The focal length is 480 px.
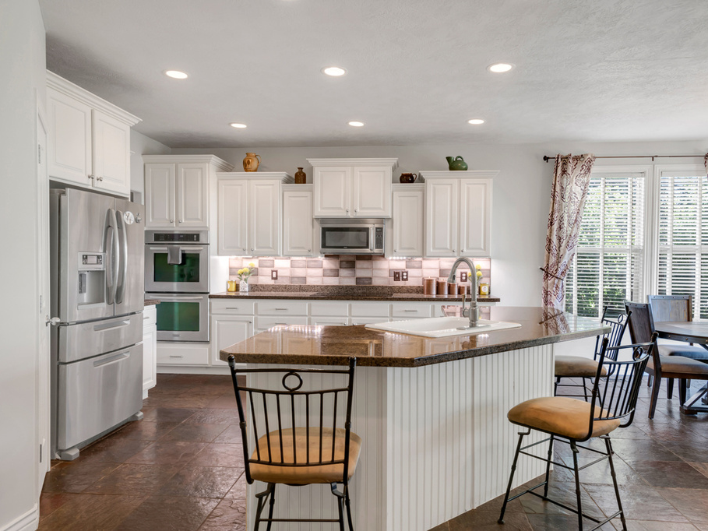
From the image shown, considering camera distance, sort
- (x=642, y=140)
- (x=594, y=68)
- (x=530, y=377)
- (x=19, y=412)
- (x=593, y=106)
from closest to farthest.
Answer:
(x=19, y=412) → (x=530, y=377) → (x=594, y=68) → (x=593, y=106) → (x=642, y=140)

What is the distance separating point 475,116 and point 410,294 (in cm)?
214

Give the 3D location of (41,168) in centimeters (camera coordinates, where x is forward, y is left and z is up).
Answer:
(268, 172, 53)

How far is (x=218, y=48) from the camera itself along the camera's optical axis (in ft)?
10.0

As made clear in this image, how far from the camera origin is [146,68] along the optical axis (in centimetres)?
340

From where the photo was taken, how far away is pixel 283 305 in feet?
17.3

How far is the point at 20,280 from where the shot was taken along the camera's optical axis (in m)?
2.22

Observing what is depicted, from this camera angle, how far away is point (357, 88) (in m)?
3.72

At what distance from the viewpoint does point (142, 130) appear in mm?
5178

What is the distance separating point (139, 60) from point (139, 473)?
105 inches

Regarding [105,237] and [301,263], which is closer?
[105,237]

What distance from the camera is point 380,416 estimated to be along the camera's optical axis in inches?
80.3

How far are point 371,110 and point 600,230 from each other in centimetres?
316

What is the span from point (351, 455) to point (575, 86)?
10.7 feet

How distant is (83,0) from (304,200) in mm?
3201

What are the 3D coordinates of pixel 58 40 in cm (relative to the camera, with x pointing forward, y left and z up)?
(302, 184, 140)

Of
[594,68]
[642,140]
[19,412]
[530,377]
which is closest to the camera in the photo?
[19,412]

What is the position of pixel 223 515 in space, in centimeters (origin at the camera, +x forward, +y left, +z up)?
(242, 66, -126)

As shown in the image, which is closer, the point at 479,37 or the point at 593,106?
the point at 479,37

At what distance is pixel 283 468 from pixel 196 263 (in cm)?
412

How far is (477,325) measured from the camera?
8.47 feet

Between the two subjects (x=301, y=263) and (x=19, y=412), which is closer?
(x=19, y=412)

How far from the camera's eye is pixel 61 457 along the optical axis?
3.12m
